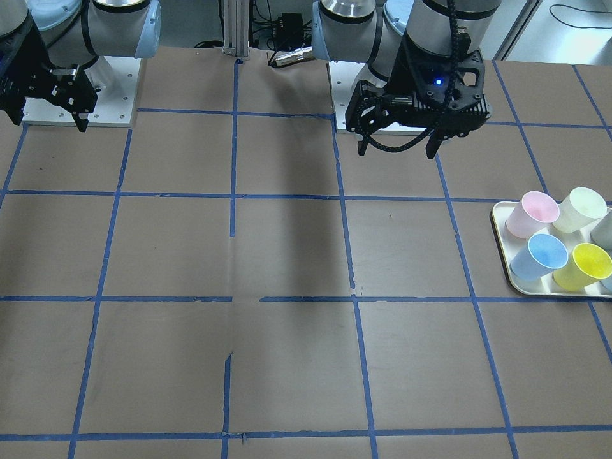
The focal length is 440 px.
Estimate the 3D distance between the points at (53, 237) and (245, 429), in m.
0.533
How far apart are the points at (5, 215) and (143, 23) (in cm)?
48.7
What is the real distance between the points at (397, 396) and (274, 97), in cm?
74.6
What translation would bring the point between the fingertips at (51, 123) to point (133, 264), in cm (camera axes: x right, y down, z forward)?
4.0, 21.6, 25.4
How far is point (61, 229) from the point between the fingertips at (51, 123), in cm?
34.1
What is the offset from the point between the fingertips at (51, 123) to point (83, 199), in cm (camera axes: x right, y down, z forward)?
-8.7, 8.2, 32.1
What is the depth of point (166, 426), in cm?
73.6
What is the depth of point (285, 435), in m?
0.739
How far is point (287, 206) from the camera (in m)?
0.961
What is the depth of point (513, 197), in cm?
98.9
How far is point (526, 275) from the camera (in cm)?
88.1
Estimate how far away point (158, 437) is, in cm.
73.0
